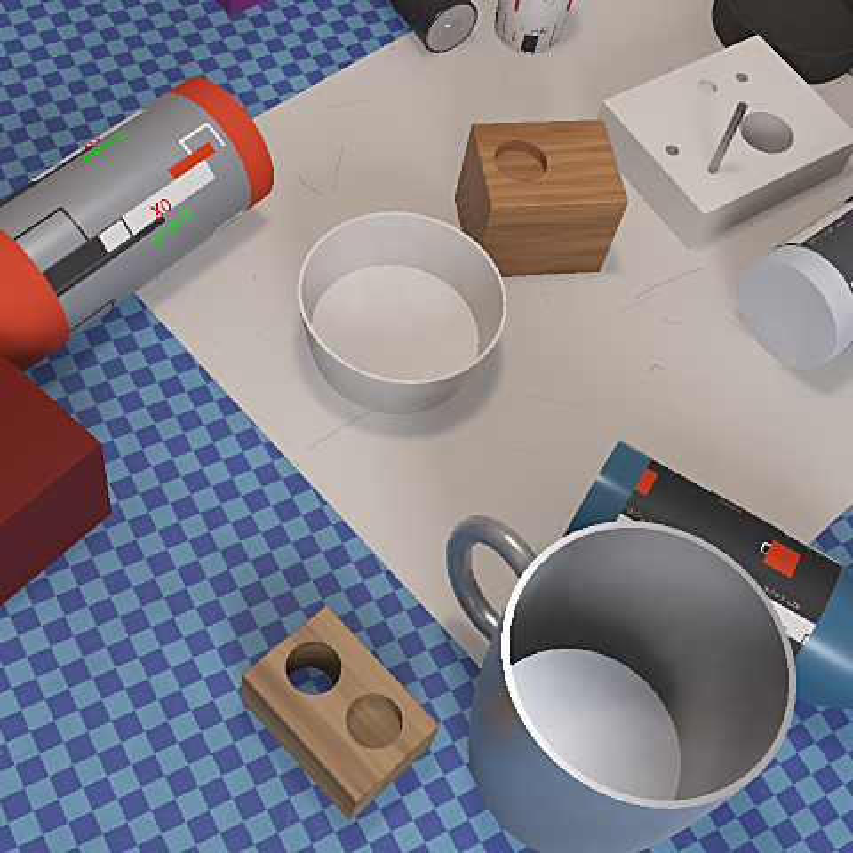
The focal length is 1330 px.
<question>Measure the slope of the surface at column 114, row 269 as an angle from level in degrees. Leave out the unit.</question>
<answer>68</answer>
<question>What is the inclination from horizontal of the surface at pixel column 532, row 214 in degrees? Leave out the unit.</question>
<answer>88</answer>
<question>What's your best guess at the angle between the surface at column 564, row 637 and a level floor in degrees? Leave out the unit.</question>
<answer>83</answer>
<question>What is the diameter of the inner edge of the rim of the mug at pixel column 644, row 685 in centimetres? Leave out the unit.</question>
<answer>9</answer>
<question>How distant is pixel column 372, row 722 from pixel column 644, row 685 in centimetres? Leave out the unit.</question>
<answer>12</answer>
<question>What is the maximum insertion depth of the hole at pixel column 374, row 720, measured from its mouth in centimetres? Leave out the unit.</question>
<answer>1</answer>
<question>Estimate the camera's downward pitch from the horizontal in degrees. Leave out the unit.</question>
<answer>59</answer>
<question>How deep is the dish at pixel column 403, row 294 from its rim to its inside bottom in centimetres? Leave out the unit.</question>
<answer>3</answer>
